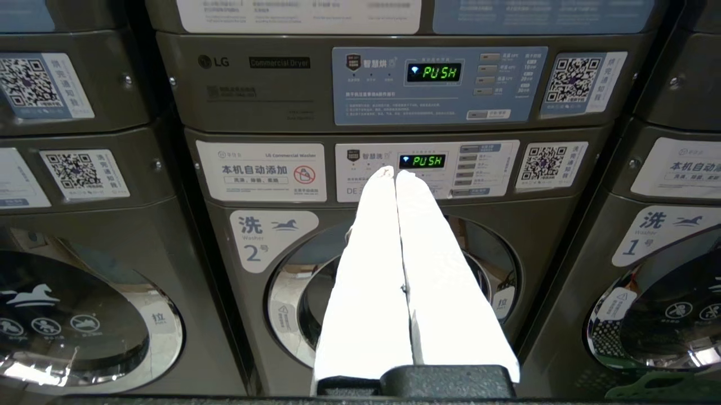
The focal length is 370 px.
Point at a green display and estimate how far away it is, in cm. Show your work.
Location: (421, 162)
Endpoints: (398, 162), (444, 161)
Size in the image = sqrt((444 - 398)**2 + (162 - 161)**2) = 46 px
Real size ~ 7.0 cm
Distance = focal length * real size / size in the image = 370 * 7.0 / 46 = 56.3 cm
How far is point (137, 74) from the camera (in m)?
0.510
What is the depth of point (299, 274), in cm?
71.2
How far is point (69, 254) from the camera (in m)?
0.661
